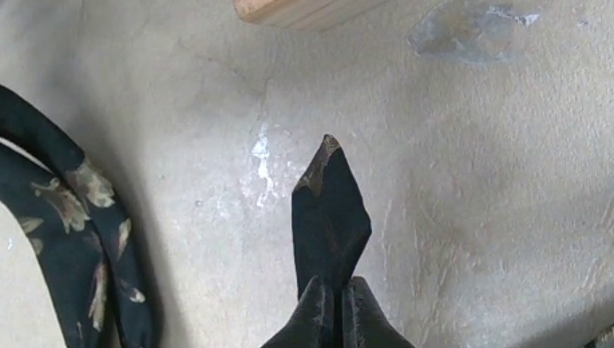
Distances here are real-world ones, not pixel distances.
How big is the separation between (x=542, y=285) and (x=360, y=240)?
2.83 inches

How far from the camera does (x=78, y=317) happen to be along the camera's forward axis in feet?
0.818

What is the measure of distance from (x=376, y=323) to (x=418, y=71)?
99mm

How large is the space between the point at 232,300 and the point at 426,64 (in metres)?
0.117

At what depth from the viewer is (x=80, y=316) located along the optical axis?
0.817 ft

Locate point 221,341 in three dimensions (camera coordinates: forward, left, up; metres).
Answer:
(0.234, 0.035, -0.069)

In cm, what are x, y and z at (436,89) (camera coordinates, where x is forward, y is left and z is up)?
(18.0, -4.0, 2.6)

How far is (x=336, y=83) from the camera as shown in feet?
0.642

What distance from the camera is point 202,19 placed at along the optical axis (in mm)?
216

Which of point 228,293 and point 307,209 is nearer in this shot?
point 307,209

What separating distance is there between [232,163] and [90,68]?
75 mm

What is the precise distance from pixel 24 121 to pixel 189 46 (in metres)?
0.067

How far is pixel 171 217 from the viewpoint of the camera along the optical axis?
9.31 inches

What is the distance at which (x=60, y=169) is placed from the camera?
23.0 cm

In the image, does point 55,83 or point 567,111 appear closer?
point 567,111

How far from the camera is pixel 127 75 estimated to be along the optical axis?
0.773ft

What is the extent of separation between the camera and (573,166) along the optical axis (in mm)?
165

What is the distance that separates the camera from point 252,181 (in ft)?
0.709

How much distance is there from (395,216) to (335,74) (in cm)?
5.1

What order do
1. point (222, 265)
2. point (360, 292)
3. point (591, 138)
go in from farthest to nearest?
point (222, 265), point (591, 138), point (360, 292)

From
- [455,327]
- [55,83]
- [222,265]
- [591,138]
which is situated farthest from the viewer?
[55,83]

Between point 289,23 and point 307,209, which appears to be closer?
point 307,209

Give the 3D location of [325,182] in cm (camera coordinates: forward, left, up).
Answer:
(13.3, -0.4, -0.2)
